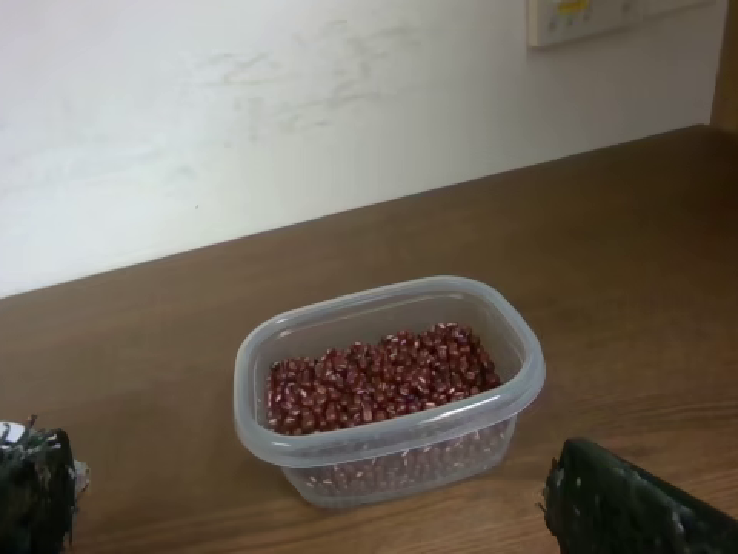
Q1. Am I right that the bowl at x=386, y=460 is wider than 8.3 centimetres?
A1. yes

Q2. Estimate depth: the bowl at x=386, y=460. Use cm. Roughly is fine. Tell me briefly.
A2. Somewhere near 25 centimetres.

